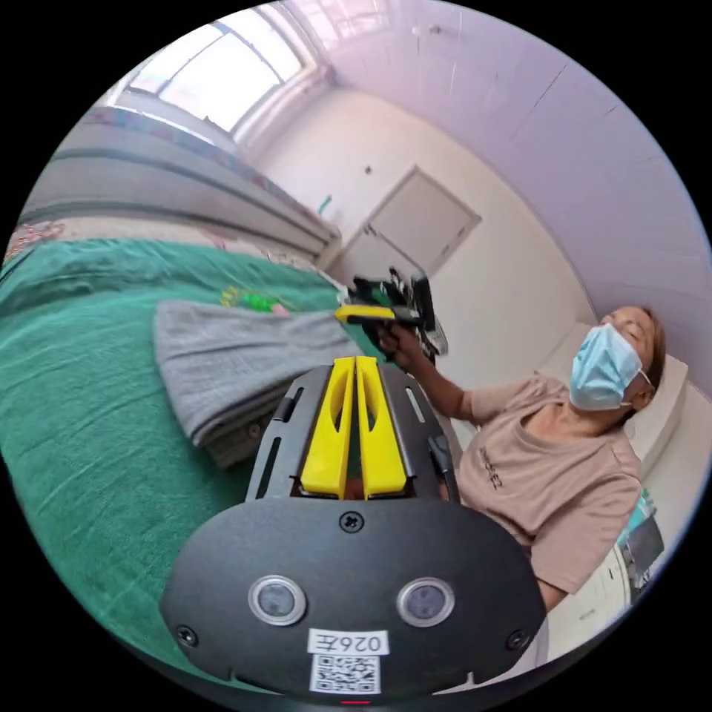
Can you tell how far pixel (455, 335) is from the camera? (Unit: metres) Roughly 3.465 metres.
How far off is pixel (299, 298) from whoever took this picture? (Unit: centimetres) Depth: 99.3 centimetres.
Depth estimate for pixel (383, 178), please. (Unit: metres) Roughly 2.851 metres.
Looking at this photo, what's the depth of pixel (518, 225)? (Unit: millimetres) Maybe 2629 millimetres.
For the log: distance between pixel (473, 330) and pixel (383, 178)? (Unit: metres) That's roughly 3.188 metres.
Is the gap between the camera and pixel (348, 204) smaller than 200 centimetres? no
